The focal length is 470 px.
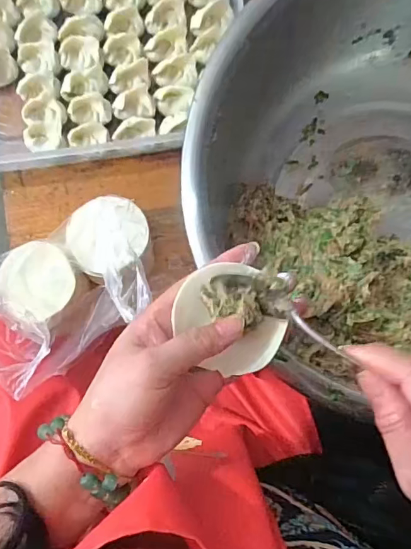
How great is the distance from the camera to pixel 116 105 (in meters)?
0.51

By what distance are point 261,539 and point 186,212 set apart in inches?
9.42

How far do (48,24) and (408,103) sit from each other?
1.263 feet

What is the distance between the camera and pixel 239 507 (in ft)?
0.87

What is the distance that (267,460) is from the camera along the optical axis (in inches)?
16.46

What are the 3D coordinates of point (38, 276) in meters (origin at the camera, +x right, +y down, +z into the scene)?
(-0.160, 0.004, 0.442)

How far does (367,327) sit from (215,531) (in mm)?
232

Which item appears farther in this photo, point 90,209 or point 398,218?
point 398,218

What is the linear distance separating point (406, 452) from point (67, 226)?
13.83 inches

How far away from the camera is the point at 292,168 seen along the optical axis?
0.52m

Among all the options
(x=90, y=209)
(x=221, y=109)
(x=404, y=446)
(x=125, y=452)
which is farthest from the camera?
(x=90, y=209)

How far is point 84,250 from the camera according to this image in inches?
17.82

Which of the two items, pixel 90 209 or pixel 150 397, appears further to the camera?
pixel 90 209

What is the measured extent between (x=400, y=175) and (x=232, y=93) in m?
0.22

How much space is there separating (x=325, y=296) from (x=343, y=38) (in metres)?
0.26

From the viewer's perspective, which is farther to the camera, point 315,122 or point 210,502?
point 315,122

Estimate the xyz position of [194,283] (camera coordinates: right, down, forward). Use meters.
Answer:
(-0.008, 0.007, 0.299)

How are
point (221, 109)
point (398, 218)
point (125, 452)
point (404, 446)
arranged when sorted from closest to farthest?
point (404, 446) → point (125, 452) → point (221, 109) → point (398, 218)

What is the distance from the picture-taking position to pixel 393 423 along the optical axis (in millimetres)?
242

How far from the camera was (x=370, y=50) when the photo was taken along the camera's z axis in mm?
507

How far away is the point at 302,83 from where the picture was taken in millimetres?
486

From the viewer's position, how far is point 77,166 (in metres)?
0.52

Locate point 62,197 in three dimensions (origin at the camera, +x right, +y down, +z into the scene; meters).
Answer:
(-0.156, -0.079, 0.514)
